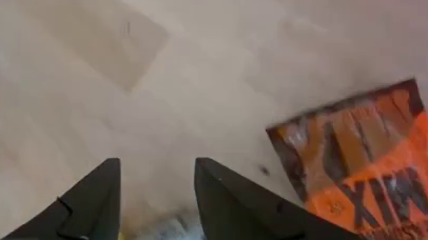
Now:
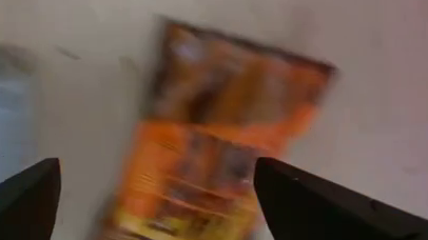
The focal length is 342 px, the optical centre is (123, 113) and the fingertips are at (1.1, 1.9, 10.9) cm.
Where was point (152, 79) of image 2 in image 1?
[287, 170]
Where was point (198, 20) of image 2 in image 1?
[286, 115]
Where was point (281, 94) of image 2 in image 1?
[387, 121]
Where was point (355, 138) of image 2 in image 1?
out of view
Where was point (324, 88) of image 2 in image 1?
[418, 97]
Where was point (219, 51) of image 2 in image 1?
[319, 122]
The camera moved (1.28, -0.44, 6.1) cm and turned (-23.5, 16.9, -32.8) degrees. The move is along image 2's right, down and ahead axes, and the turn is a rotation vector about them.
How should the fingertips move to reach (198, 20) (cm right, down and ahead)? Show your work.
Match in image 1: (286, 115)
Lens distortion: small
Corrected for the turn = (286, 115) rotated by (23.5, -16.9, 32.8) degrees = (195, 40)
Shift in y = 40 - 20 = 20 px
Pixels from centre = 40 - 113 = -73 px
Depth = (focal length * move down - pixels from centre * move ahead) / shift = (342 * (-0.44) - (-73) * 6.1) / 20 = (-150.48 - (-445.3)) / 20 = 294.82 / 20 = 14.7 cm
Right of the camera = (x - centre x) * depth / focal length = (198 - 123) * 14.7 / 342 = 3.2 cm
Down from the camera = (y - centre y) * depth / focal length = (20 - 113) * 14.7 / 342 = -4.0 cm
From the fingertips = (right, down, depth) - fingertips = (3.2, -4.0, 14.7) - (1.1, 1.9, 10.9) = (2.1, -5.9, 3.8) cm
Between the fingers? no
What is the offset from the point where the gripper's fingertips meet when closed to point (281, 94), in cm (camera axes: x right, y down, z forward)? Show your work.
Match in image 1: (387, 121)
Lens distortion: small
Corrected for the turn = (387, 121) rotated by (23.5, -16.9, 32.8) degrees = (254, 90)
Shift in x = 254 - 281 = -27 px
Pixels from centre = 254 - 123 = 131 px
Depth = (focal length * move right - pixels from centre * move ahead) / shift = (342 * 1.28 - 131 * 6.1) / (-27) = (437.76 - 799.1) / (-27) = -361.34 / (-27) = 13.4 cm
Right of the camera = (x - centre x) * depth / focal length = (281 - 123) * 13.4 / 342 = 6.2 cm
Down from the camera = (y - centre y) * depth / focal length = (94 - 113) * 13.4 / 342 = -0.7 cm
From the fingertips = (right, down, depth) - fingertips = (6.2, -0.7, 13.4) - (1.1, 1.9, 10.9) = (5.1, -2.6, 2.5) cm
Between the fingers? no
